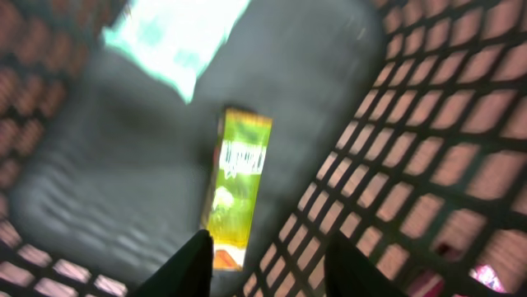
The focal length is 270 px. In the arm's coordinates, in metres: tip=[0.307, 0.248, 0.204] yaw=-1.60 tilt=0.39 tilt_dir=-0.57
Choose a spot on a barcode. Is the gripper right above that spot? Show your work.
Barcode: pixel (242, 156)
Where the gripper would land: (231, 172)
Error right in the picture ≈ 0.009 m
Error up in the picture ≈ 0.013 m
Picture right, in the arm's axes = (cos(yaw), sin(yaw)) = (cos(-1.60), sin(-1.60)) = (-0.029, -1.000)
Picture up, in the arm's axes = (-sin(yaw), cos(yaw)) = (1.000, -0.029)
Move = error right × picture right + error up × picture up = 0.009 × (-0.029, -1.000) + 0.013 × (1.000, -0.029) = (0.013, -0.009) m
New position = tip + move = (0.307, 0.248) + (0.013, -0.009) = (0.320, 0.239) m
Distance to move = √(0.013² + (-0.009)²) = 0.016 m
Lined up (within 0.02 m)? 0.016 < 0.02, so yes
